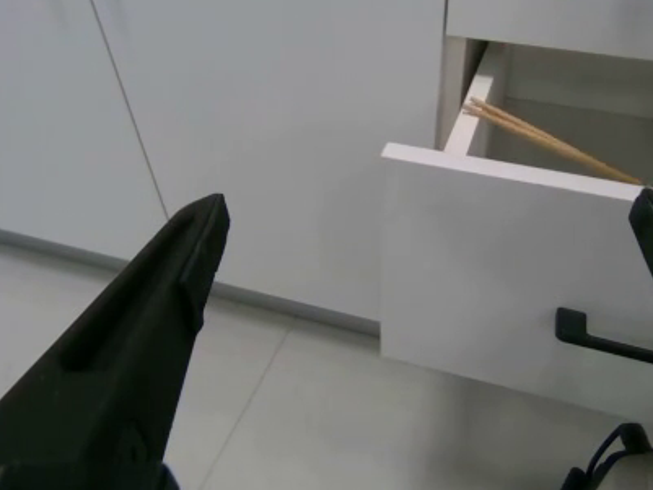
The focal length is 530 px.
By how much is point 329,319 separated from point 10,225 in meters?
0.542

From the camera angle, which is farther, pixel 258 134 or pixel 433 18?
pixel 258 134

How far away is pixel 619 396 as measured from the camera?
0.399 metres

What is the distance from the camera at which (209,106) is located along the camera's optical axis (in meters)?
0.627

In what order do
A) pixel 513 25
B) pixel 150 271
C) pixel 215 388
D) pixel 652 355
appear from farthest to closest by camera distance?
pixel 215 388 → pixel 513 25 → pixel 652 355 → pixel 150 271

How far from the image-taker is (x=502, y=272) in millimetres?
362

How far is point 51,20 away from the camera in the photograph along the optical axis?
0.634m

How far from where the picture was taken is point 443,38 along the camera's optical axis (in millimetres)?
477

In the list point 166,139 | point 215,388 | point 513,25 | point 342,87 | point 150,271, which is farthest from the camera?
point 215,388

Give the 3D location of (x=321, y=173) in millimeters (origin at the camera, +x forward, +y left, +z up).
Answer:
(628, 4, 84)

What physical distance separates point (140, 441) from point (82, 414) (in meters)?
0.014

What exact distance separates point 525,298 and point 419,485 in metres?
0.427

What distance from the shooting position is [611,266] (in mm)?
323

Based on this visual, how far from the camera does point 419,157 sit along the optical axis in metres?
0.336

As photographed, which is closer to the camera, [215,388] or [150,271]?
[150,271]

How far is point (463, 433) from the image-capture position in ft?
2.380

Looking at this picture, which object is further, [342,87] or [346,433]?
[346,433]

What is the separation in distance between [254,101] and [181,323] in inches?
20.62

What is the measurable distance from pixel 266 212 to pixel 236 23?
236 mm

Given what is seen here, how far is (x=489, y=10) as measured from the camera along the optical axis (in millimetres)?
446

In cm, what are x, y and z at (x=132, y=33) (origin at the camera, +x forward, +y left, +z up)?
(60.3, 20.7, 22.9)

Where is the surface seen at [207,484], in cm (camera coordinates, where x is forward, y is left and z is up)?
(73.2, 15.5, -31.9)

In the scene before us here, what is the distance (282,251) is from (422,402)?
297 mm
